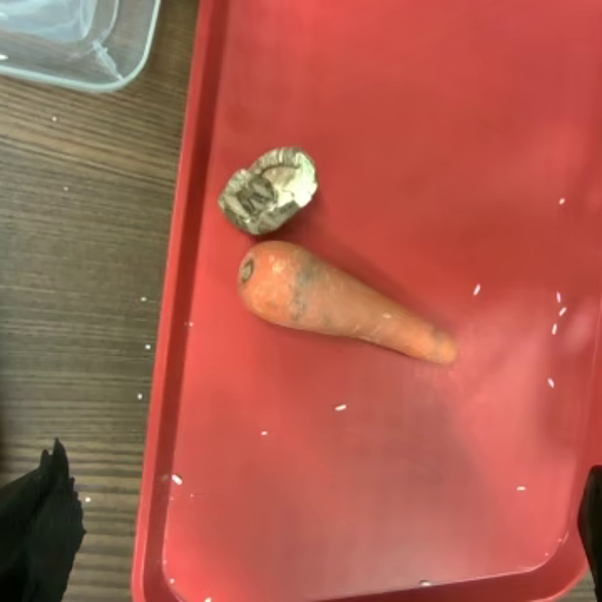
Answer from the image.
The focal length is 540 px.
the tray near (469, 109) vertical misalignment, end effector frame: 3.6 centimetres up.
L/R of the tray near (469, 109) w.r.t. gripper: Right.
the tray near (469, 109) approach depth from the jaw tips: 25.3 centimetres.
